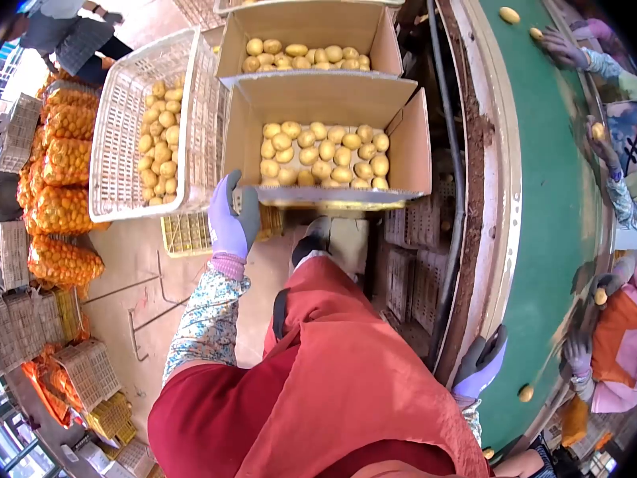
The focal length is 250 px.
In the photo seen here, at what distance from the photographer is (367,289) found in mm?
1355

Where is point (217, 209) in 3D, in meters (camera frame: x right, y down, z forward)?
(-0.147, -0.044, 0.334)

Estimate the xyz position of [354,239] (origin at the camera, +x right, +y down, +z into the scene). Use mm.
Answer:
(181, 0, 1240)

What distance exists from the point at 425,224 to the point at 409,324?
1.619 ft

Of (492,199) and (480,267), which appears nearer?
(492,199)

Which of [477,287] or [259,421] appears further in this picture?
[477,287]

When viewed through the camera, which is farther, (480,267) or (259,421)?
(480,267)

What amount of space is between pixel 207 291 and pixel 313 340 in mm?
161

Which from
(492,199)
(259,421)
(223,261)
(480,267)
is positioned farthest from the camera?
(480,267)

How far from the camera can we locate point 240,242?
1.090 feet

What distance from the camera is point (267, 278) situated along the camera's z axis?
4.394ft

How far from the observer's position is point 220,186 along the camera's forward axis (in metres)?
0.342

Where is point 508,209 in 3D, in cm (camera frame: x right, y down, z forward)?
(30.3, -5.1, 30.1)

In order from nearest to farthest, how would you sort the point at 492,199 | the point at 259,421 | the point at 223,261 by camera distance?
the point at 259,421, the point at 223,261, the point at 492,199

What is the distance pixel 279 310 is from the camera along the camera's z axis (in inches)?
19.67

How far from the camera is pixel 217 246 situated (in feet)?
1.101

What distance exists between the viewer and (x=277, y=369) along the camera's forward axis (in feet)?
0.720

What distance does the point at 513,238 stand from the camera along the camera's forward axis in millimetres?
305

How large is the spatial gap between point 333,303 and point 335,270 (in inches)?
10.65

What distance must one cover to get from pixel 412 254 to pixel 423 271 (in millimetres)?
132

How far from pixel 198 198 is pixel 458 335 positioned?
27.20 inches

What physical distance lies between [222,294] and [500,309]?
17.68 inches

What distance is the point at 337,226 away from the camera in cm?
128.4
